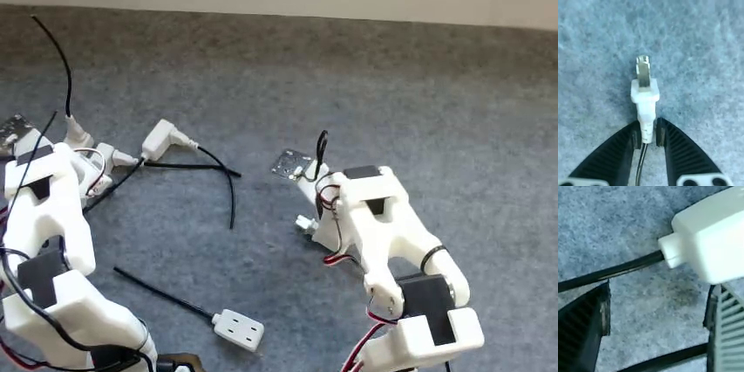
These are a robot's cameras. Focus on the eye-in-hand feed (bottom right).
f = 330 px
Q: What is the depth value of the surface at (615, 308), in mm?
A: Roughly 130 mm from the viewpoint.
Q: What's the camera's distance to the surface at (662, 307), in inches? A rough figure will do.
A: I'd estimate 5 in.
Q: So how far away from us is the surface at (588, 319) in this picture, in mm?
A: Roughly 110 mm from the viewpoint.
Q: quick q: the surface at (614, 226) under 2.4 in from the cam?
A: no
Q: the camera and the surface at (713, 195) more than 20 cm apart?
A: no
